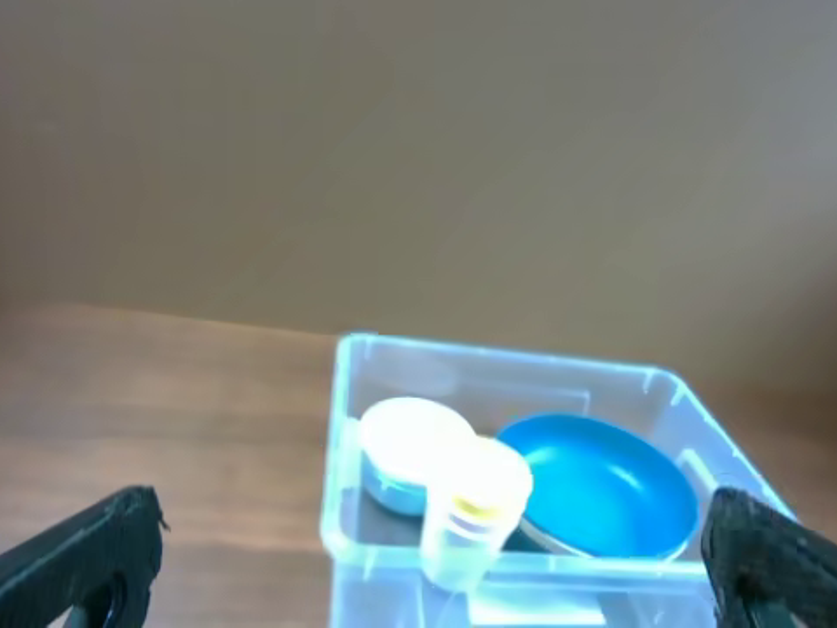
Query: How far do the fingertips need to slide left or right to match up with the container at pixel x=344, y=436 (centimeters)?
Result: I'd say 7.4 cm to the left.
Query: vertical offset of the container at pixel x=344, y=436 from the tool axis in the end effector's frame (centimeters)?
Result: Move the gripper 21.6 cm down.
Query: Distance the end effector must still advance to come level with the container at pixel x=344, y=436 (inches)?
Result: Something like 11.6 in.
